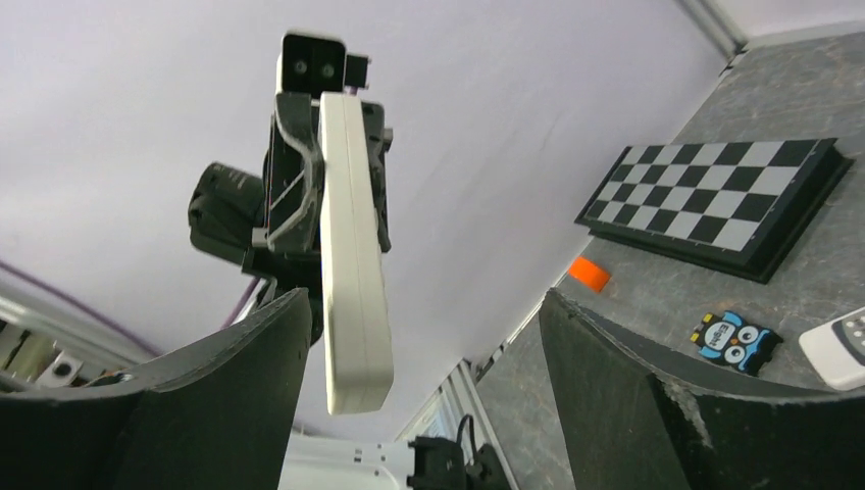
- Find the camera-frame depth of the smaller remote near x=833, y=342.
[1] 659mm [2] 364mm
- [2] 364mm
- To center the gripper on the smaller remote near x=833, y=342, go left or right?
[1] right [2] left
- [1] right
